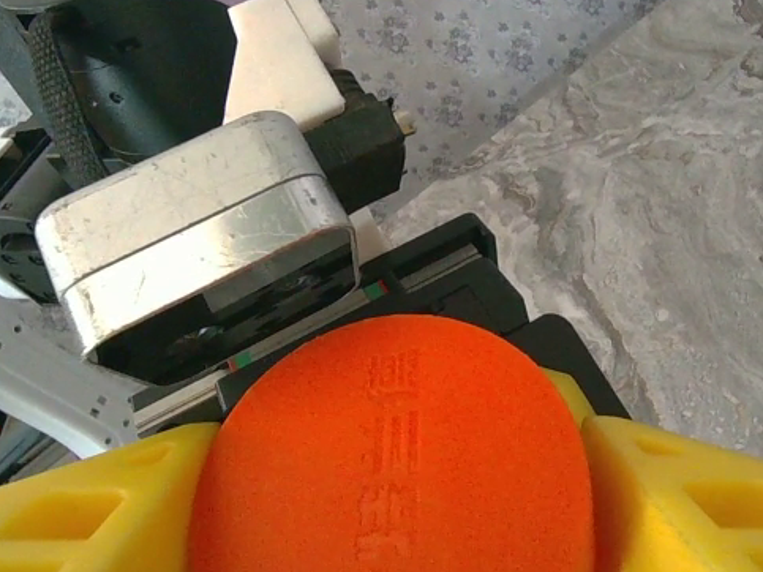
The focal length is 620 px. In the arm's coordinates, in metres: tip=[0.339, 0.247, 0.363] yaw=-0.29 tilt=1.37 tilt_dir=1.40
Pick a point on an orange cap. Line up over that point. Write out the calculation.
Orange cap: at (405, 460)
Where the gripper would land: (405, 450)
Error right in the picture ≈ 0.010 m
Error up in the picture ≈ -0.012 m
Picture right, in the arm's axes = (cos(yaw), sin(yaw)) = (cos(-0.29), sin(-0.29)) = (0.958, -0.286)
Picture up, in the arm's axes = (-sin(yaw), cos(yaw)) = (0.286, 0.958)
Move = error right × picture right + error up × picture up = 0.010 × (0.958, -0.286) + (-0.012) × (0.286, 0.958) = (0.006, -0.014) m
Target = tip + move = (0.339, 0.247) + (0.006, -0.014) = (0.345, 0.233) m
Length of the move = √(0.006² + (-0.014)²) = 0.015 m
Lined up before moving (within 0.02 m)? 0.015 < 0.02, so yes
